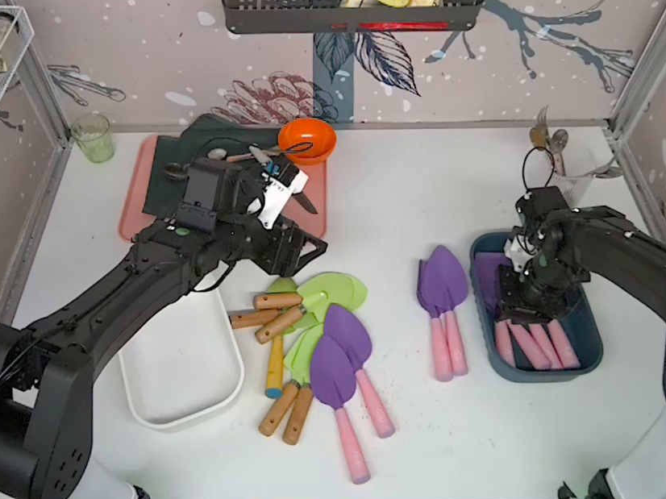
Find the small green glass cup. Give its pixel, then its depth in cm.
(93, 130), 118.0 cm
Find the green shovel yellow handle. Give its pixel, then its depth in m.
(272, 387), 0.849 m
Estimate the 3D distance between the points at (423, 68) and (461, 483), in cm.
75.0
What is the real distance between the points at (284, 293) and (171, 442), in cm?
27.4
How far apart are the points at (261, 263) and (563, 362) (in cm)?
48.3
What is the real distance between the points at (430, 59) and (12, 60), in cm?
75.6
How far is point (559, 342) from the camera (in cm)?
90.3
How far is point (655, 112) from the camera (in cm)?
118.8
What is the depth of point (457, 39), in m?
1.15
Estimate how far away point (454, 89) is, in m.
1.23
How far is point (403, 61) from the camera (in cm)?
118.7
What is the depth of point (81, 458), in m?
0.47
